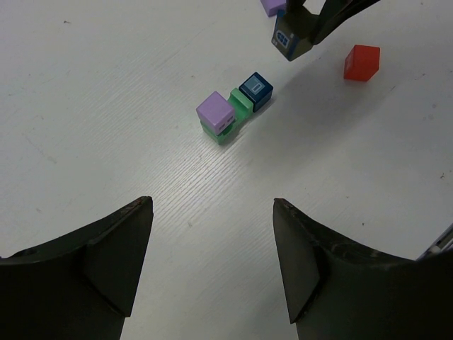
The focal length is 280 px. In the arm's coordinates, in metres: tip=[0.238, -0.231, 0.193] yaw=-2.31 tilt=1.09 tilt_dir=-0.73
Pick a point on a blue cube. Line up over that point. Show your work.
Blue cube: at (255, 91)
Spot straight below the gripper: (221, 217)
Gap right in the picture ~ 0.041 m
Gap up in the picture ~ 0.143 m
Picture right, in the arm's axes = (cos(yaw), sin(yaw)) = (cos(-2.31), sin(-2.31)) = (-0.674, -0.739)
Picture up, in the arm's axes = (-sin(yaw), cos(yaw)) = (0.739, -0.674)
Move = gap right * picture right + gap up * picture up = 0.041 * (-0.674, -0.739) + 0.143 * (0.739, -0.674) = (0.078, -0.127) m
Target = tip + move = (0.238, -0.231) + (0.078, -0.127) = (0.316, -0.358) m
Distance to move = sqrt(0.078**2 + (-0.127)**2) = 0.149 m
Lined up already (within 0.02 m)? 0.149 >= 0.02, so no
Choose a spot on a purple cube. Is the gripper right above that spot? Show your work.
Purple cube: at (215, 110)
Spot straight below the gripper: (221, 217)
Gap right in the picture ~ -0.004 m
Gap up in the picture ~ 0.106 m
Picture right, in the arm's axes = (cos(yaw), sin(yaw)) = (cos(-2.31), sin(-2.31)) = (-0.674, -0.739)
Picture up, in the arm's axes = (-sin(yaw), cos(yaw)) = (0.739, -0.674)
Move = gap right * picture right + gap up * picture up = -0.004 * (-0.674, -0.739) + 0.106 * (0.739, -0.674) = (0.081, -0.068) m
Target = tip + move = (0.238, -0.231) + (0.081, -0.068) = (0.319, -0.299) m
Distance to move = sqrt(0.081**2 + (-0.068)**2) = 0.106 m
Lined up (within 0.02 m)? 0.106 >= 0.02, so no
